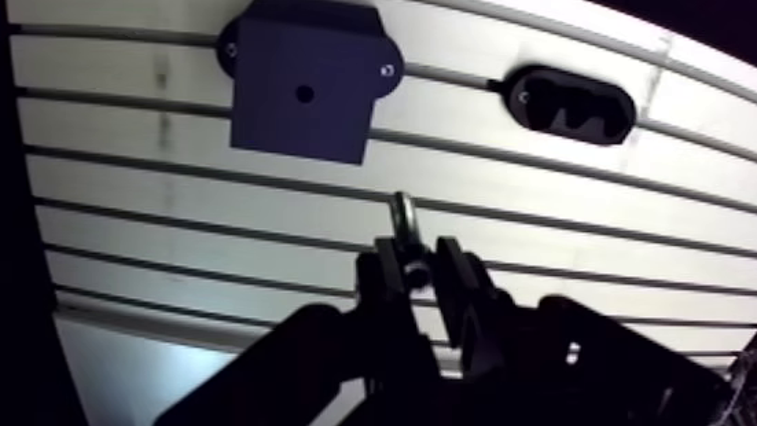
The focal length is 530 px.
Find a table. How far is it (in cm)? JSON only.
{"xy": [650, 224], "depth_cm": 39.0}
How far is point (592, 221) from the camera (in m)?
0.39
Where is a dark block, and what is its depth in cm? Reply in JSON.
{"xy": [298, 114], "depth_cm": 27.7}
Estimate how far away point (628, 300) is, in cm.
44.0
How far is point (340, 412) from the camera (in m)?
0.52
